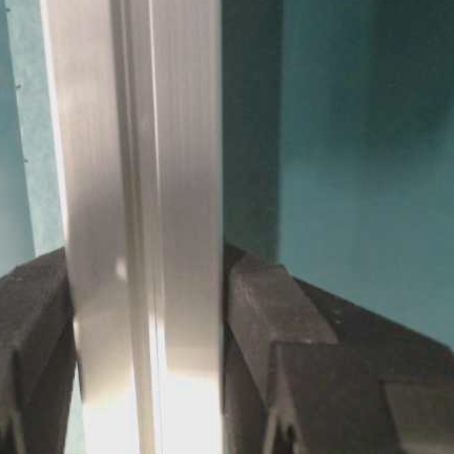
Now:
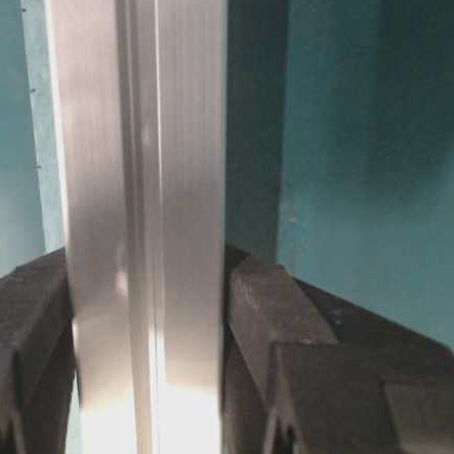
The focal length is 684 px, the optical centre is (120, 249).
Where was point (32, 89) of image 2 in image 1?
[17, 86]
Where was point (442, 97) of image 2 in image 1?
[415, 93]
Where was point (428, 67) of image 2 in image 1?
[401, 65]
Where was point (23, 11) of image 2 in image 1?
[7, 10]
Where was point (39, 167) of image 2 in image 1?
[26, 160]
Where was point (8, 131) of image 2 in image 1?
out of view
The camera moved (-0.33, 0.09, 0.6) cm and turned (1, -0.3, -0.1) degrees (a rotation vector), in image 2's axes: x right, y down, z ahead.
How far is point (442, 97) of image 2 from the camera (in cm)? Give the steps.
Same point in image 1: (415, 93)
Lens distortion: small
Without the rotation = (415, 93) rotated by (-1, 0.3, 0.1) degrees = (418, 106)
Disparity in x = 418 - 442 = -24 px
Pixels from centre = 418 - 120 = 298 px
Depth = (focal length × move right - pixels from centre × move ahead) / disparity = (684 × (-0.33) - 298 × 0.6) / (-24) = (-225.72 - 178.8) / (-24) = -404.52 / (-24) = 16.9 cm
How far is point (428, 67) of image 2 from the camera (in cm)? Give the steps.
Same point in image 1: (401, 65)
Lens distortion: small
Without the rotation = (401, 65) rotated by (-1, 0.3, 0.1) degrees = (404, 78)
Disparity in x = 404 - 428 = -24 px
Pixels from centre = 404 - 120 = 284 px
Depth = (focal length × move right - pixels from centre × move ahead) / disparity = (684 × (-0.33) - 284 × 0.6) / (-24) = (-225.72 - 170.4) / (-24) = -396.12 / (-24) = 16.5 cm
